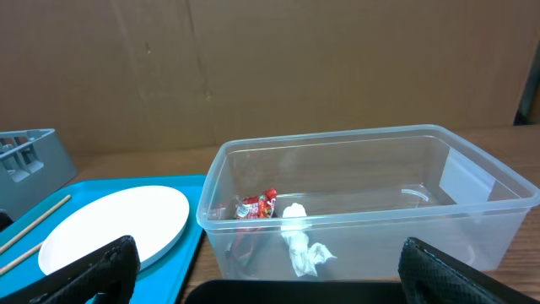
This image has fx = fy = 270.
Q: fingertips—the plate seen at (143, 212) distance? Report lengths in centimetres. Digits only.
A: 38.7
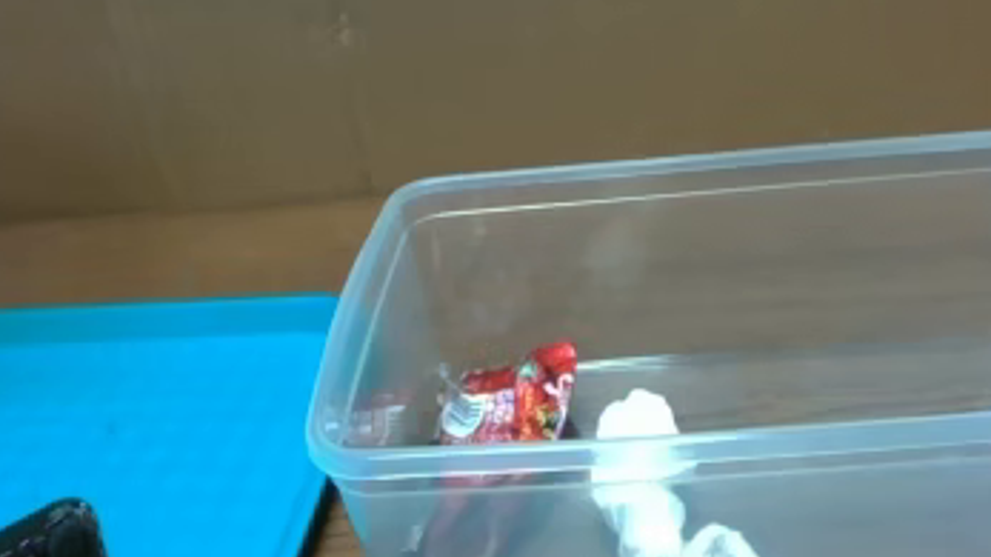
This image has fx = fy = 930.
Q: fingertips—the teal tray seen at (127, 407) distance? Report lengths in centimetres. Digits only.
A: 40.9
